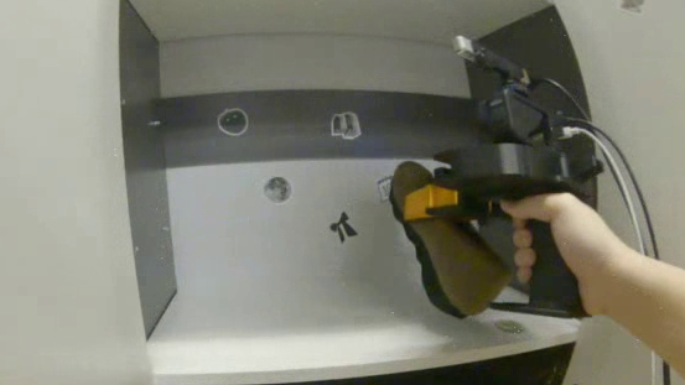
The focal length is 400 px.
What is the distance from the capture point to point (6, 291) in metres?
0.104

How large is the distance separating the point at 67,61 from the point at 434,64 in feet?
1.840

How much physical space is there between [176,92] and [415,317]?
1.512 feet

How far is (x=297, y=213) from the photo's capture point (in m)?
0.557

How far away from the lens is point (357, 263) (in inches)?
22.69

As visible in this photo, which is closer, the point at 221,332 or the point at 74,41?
the point at 74,41

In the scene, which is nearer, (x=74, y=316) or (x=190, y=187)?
(x=74, y=316)

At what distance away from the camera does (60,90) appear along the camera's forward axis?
0.550 feet

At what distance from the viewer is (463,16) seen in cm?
49.5

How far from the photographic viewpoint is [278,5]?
1.510ft

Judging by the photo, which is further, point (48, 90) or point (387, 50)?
point (387, 50)

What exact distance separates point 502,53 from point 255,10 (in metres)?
0.348

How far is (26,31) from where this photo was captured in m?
0.130

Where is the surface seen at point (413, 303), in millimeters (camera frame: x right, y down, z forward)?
(97, 156, 489)

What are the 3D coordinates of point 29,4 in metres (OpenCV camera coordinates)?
(-0.135, -0.119, 0.129)

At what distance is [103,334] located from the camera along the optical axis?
0.189m

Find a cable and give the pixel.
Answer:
(649, 220)

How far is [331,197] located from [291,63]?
0.762ft
